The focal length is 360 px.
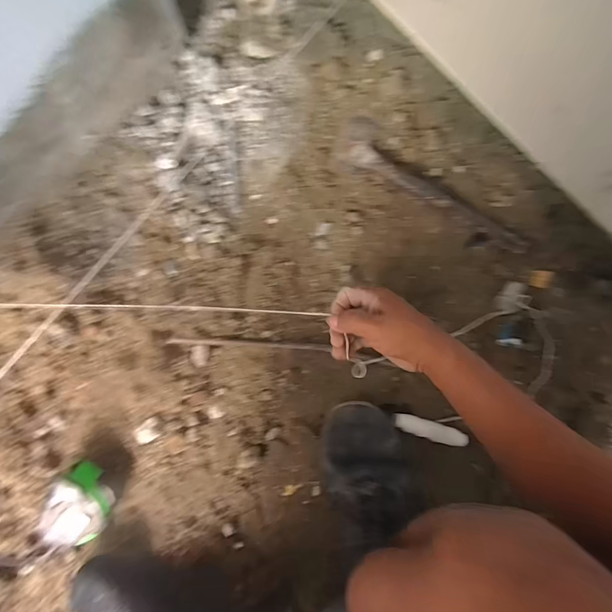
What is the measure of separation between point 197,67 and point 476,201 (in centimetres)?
40.0

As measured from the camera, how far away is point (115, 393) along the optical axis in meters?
0.460

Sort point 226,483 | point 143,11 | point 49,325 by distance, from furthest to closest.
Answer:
point 226,483 → point 49,325 → point 143,11

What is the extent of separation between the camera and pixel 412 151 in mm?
464

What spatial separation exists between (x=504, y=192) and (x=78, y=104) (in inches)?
19.87

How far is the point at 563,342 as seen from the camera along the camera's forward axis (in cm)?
48.8

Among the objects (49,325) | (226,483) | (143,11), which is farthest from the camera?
(226,483)

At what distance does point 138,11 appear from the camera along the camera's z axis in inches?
13.55

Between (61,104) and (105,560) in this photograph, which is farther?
(105,560)

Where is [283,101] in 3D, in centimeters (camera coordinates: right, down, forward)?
(-3.0, -26.5, 46.4)

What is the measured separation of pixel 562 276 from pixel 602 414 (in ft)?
0.685

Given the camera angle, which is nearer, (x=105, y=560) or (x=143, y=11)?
(x=143, y=11)

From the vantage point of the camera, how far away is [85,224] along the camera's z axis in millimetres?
463

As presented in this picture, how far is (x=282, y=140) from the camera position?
460mm

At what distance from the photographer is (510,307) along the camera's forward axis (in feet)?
1.588

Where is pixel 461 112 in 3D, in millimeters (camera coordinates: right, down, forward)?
(194, -243, 450)

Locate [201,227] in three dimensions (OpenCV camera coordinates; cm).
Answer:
(-13.5, -10.0, 45.9)

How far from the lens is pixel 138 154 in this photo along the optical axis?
44.7 centimetres

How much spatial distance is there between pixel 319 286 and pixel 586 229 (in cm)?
34.7

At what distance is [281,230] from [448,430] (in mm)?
344

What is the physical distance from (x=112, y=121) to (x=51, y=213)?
0.134 meters

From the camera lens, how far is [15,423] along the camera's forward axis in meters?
0.454
